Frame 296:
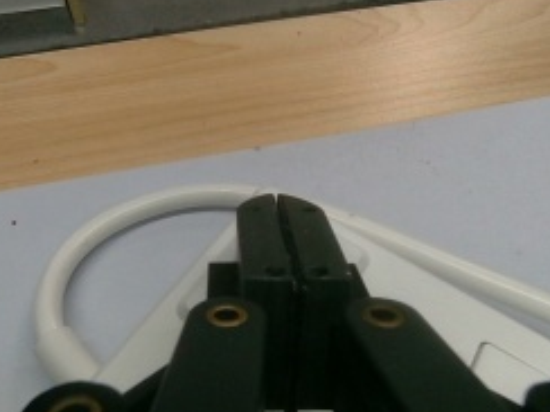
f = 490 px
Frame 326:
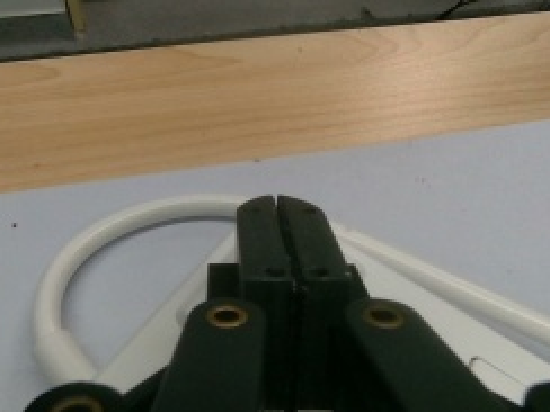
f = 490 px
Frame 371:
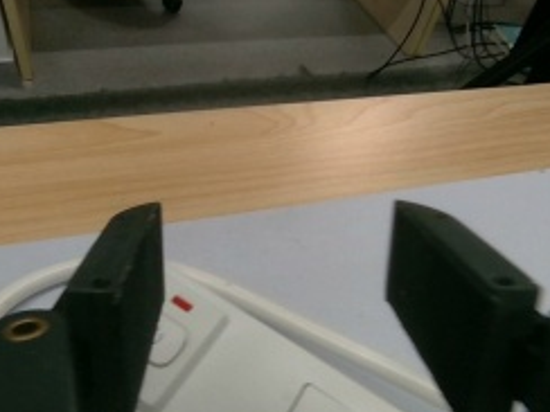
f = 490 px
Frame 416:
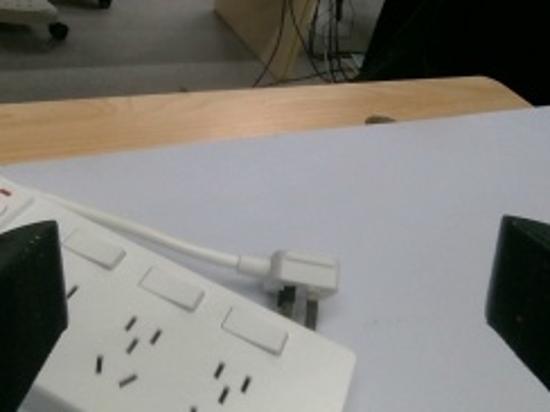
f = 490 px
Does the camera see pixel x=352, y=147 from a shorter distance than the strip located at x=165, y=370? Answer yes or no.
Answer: no
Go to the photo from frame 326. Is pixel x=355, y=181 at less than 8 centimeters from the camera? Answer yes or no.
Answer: no
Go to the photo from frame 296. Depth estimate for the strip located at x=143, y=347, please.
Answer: 9.7 centimeters
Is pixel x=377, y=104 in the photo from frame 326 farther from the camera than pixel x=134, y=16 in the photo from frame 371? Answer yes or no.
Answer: no
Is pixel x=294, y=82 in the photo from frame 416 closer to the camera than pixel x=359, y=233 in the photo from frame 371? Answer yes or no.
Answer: no
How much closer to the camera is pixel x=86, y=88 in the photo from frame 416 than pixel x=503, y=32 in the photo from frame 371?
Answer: 33.8 centimeters
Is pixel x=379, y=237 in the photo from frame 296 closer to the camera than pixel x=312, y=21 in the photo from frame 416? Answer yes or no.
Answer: yes
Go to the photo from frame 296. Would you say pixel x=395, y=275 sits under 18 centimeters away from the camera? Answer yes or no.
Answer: yes
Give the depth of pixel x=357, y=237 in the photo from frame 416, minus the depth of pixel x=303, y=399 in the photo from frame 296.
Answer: 25.6 centimeters
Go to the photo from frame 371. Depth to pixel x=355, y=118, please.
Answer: 31.3 centimeters
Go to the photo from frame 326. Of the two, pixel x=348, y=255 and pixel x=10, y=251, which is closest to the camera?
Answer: pixel x=348, y=255
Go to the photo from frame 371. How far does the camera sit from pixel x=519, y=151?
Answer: 32.2 centimeters
